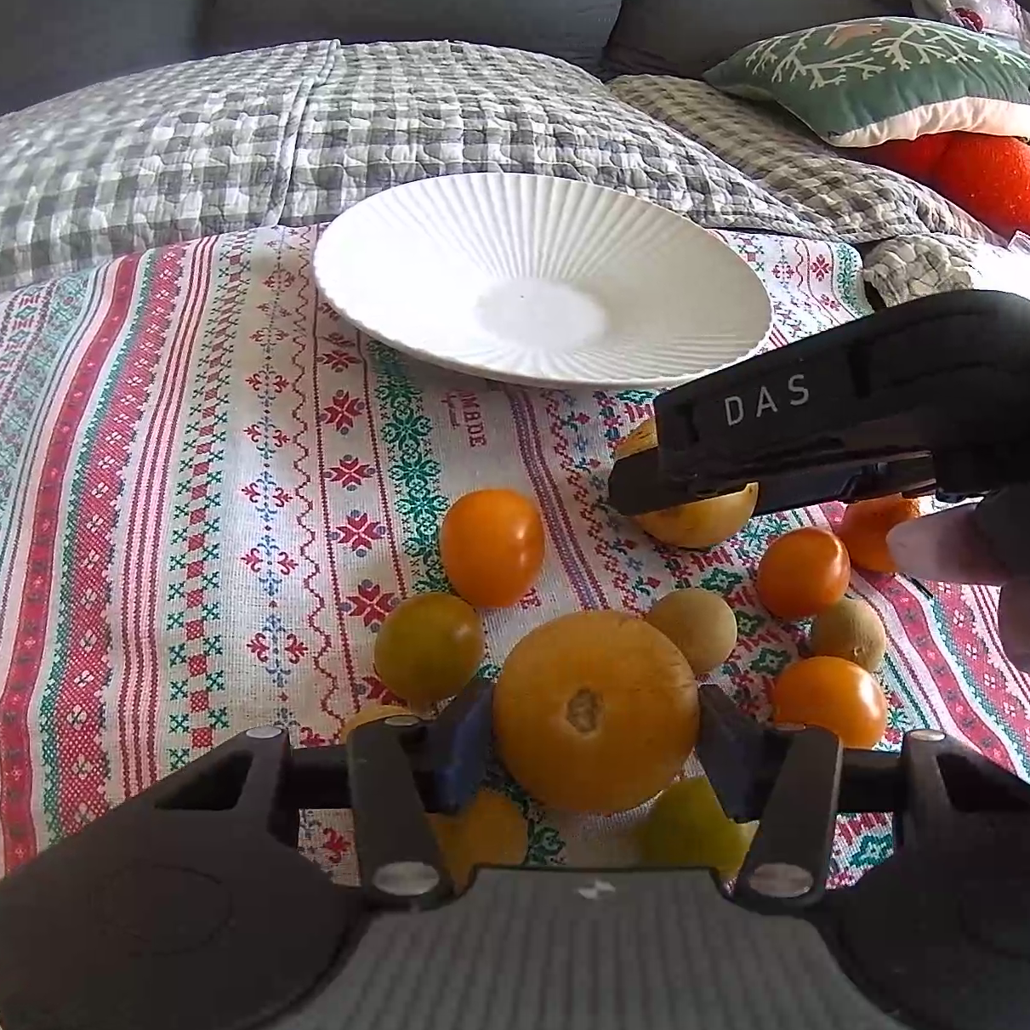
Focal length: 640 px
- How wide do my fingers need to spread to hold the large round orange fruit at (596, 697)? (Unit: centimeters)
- Around 4.5 cm, I'd say.
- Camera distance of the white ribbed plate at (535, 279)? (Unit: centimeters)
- It's about 31.2 cm away.
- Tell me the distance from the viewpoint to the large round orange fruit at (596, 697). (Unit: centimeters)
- About 13.1 cm from the camera.
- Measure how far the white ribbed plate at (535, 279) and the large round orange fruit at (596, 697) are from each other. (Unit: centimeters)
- ~25.2 cm
